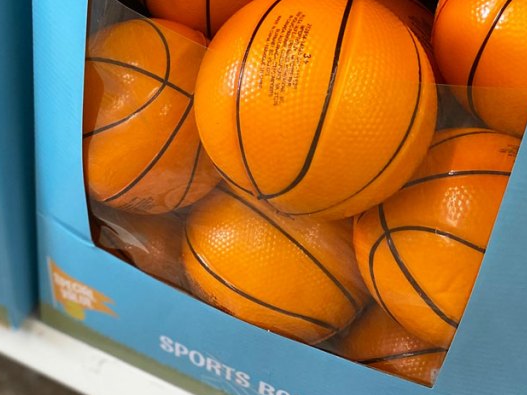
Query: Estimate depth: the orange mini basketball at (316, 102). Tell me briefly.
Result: About 23.3 inches from the camera.
